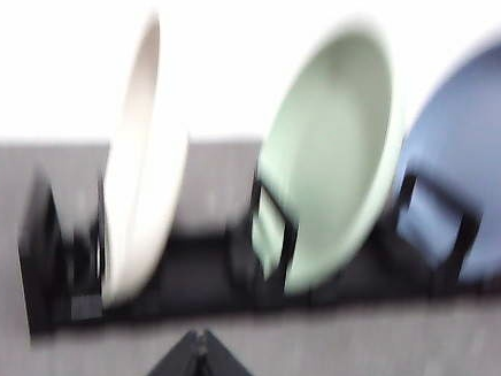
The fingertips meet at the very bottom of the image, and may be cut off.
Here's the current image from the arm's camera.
> Gripper needs to go left or right to reach the blue plate @ 494,155?
A) left
B) right
B) right
> Determine the axial distance between the fingertips and the blue plate @ 494,155.
A) 0.515 m
B) 0.347 m
B) 0.347 m
